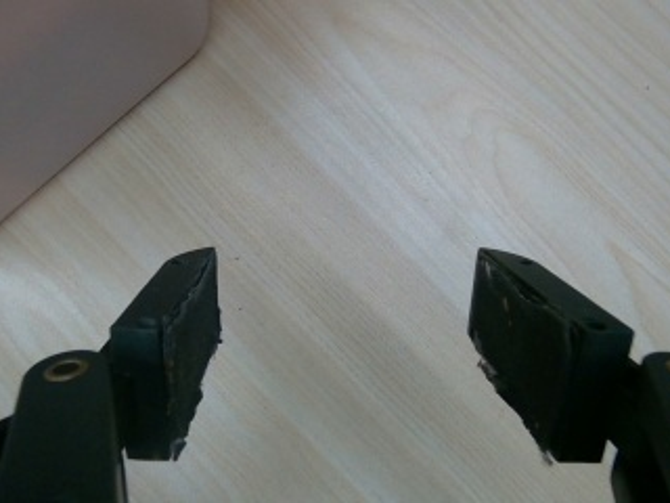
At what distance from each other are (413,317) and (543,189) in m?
0.08

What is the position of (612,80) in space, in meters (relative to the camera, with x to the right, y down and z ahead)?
(0.127, -0.078, 0.216)

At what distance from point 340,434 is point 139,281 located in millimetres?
101

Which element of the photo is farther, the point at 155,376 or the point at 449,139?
the point at 449,139

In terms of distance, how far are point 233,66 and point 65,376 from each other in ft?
0.54

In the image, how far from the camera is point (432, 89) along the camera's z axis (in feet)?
0.67

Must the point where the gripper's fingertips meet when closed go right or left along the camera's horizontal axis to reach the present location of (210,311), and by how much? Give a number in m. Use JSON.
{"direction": "left", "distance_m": 0.027}

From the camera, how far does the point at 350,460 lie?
0.591 feet

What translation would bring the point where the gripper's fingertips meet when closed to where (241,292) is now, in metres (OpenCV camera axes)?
(-0.039, 0.008, 0.069)

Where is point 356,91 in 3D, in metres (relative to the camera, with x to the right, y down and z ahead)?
(0.009, -0.070, 0.199)

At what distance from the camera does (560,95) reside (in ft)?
0.70

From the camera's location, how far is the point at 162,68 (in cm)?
17.5

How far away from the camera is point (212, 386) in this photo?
176 mm

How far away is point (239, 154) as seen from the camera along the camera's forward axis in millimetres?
188

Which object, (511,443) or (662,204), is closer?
(511,443)

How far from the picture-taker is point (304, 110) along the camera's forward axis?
0.20 meters

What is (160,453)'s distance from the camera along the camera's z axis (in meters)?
0.07

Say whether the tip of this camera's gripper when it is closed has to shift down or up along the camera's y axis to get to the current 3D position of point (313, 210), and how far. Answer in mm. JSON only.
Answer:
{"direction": "up", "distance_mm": 26}

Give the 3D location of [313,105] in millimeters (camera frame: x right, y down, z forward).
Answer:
(-10, -63, 195)

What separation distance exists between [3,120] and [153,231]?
65mm

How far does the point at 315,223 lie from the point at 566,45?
0.472ft

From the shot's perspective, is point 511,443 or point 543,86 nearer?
point 511,443

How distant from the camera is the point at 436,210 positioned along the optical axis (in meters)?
0.20

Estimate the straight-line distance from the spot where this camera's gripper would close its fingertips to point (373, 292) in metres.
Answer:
0.08

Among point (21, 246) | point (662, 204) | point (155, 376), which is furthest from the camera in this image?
point (662, 204)

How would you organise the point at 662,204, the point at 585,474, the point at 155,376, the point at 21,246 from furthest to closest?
the point at 662,204, the point at 585,474, the point at 21,246, the point at 155,376

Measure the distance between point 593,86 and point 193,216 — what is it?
0.619 ft
